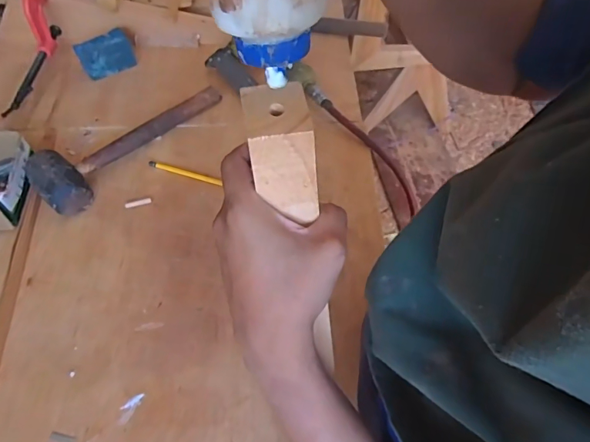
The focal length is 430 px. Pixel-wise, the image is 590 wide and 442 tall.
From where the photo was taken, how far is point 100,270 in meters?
0.59

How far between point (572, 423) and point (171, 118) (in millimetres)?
673

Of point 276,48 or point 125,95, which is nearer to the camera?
point 276,48

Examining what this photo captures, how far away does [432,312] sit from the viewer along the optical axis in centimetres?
26.4

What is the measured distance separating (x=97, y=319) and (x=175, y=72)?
45.9 cm

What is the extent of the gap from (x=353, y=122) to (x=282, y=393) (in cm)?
55.2

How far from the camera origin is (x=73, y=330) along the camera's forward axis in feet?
1.80

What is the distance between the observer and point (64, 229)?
614 millimetres

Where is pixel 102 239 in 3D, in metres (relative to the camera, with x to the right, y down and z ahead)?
(-0.276, 0.026, 0.614)

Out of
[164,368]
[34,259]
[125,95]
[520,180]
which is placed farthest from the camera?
[125,95]

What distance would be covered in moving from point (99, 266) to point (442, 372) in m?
0.50

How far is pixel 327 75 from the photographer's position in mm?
777

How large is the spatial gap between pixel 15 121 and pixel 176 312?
45.1 centimetres

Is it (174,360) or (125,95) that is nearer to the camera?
(174,360)

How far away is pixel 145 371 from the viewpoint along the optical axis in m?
0.52

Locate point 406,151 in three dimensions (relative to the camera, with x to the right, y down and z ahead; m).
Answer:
(0.451, -0.282, 1.737)

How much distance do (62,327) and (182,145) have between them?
321 millimetres

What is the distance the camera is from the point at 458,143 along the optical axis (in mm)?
1737

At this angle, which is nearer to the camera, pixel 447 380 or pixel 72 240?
pixel 447 380

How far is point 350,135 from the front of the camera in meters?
0.72

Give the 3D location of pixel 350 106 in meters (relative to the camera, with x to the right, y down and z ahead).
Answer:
(0.097, -0.202, 0.758)

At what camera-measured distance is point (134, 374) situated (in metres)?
0.52

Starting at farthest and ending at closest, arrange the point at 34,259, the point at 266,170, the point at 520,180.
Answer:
the point at 34,259 → the point at 266,170 → the point at 520,180
